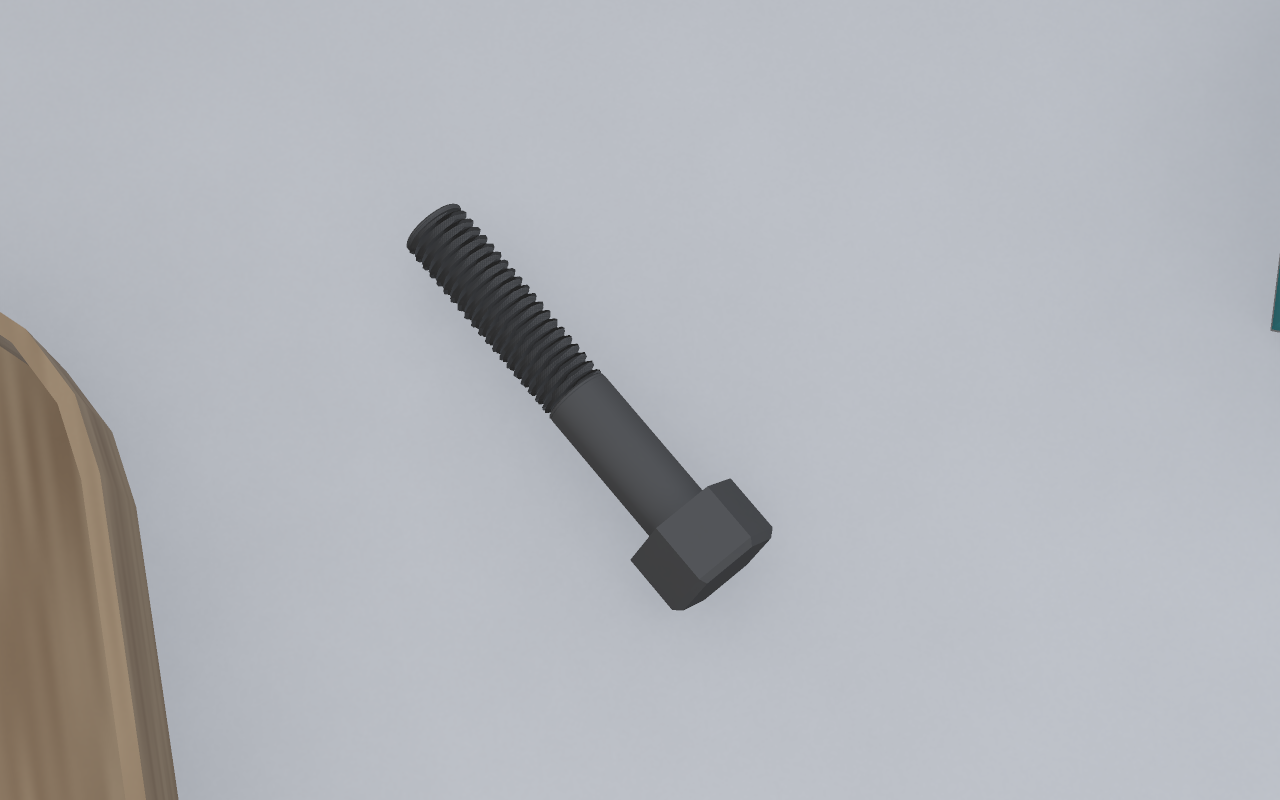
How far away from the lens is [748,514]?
0.943ft

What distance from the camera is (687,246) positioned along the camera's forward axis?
0.309 metres

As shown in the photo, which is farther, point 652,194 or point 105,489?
point 652,194

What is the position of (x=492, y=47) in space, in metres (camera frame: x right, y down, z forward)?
(-0.022, -0.053, 0.317)

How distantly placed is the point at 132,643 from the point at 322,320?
5.6 centimetres

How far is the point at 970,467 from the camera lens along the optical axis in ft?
0.987

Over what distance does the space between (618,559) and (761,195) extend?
2.29 inches

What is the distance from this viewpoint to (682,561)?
0.282m

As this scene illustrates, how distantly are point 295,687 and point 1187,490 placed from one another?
128 mm

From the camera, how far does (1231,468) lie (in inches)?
11.84

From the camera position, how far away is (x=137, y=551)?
0.963 feet

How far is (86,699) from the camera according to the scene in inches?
11.38

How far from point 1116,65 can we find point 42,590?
17.4cm

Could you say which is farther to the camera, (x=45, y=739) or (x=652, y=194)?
(x=652, y=194)

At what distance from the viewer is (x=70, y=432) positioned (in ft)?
0.919

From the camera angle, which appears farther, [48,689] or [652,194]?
[652,194]

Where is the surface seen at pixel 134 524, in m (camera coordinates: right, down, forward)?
(-0.071, 0.017, 0.295)
